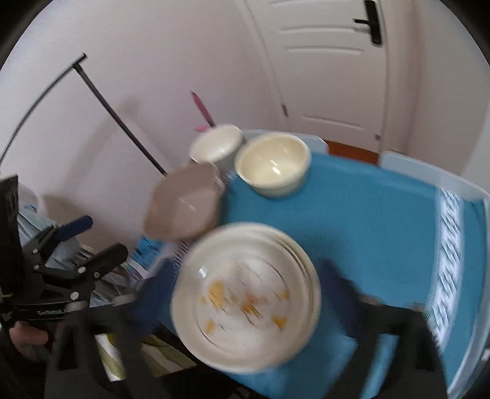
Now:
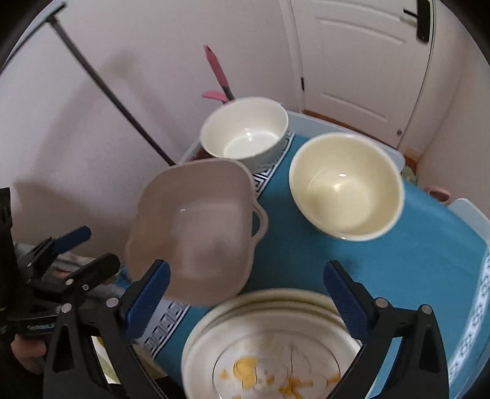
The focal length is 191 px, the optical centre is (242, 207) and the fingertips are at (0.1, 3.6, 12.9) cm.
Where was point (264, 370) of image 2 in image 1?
[230, 291]
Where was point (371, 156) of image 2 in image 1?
[291, 144]
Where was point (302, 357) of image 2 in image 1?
[255, 275]
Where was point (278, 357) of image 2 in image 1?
[239, 277]
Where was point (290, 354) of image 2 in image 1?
[246, 274]
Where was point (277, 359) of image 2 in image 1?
[238, 279]
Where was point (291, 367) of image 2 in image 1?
[248, 286]
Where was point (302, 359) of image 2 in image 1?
[256, 277]
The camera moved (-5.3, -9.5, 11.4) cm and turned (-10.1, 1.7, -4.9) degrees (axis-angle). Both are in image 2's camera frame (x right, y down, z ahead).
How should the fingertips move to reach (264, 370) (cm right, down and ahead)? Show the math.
Same point in image 1: (230, 291)
Lens distortion: too large to triangulate
Estimated depth ≈ 13.5 cm
Right of the camera ≈ 2.1 cm
Down from the camera ≈ 15.8 cm
From the fingertips = (right, down, depth) − fingertips = (2.1, 15.8, 13.5) − (0.1, 3.6, 12.9) = (2.0, 12.2, 0.6) cm
Would closing now pinch that exact spot? no
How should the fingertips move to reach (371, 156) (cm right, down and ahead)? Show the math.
Same point in image 1: (291, 144)
Lens distortion: too large to triangulate
Estimated depth ≈ 16.6 cm
Right of the camera ≈ 13.9 cm
Down from the camera ≈ -5.6 cm
From the fingertips = (right, down, depth) − fingertips = (13.9, -5.6, 16.6) − (0.1, 3.6, 12.9) = (13.8, -9.2, 3.7) cm
Would closing now pinch that exact spot? no
